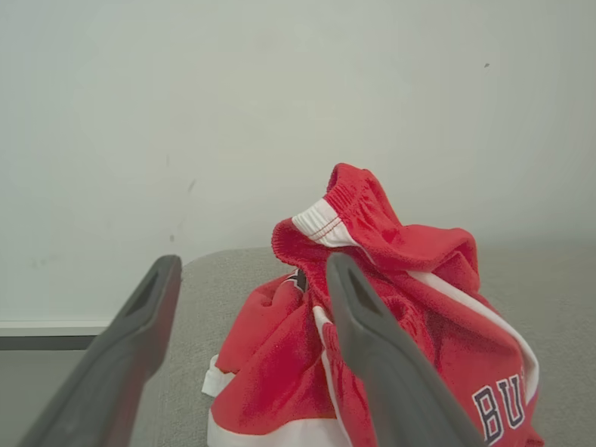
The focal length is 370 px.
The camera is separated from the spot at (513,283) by 38.9 cm.
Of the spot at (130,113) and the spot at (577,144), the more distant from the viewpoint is the spot at (577,144).
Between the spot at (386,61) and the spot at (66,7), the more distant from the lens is the spot at (386,61).
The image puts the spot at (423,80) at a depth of 47.7 cm.
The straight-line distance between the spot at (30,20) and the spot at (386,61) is 39.8 cm.
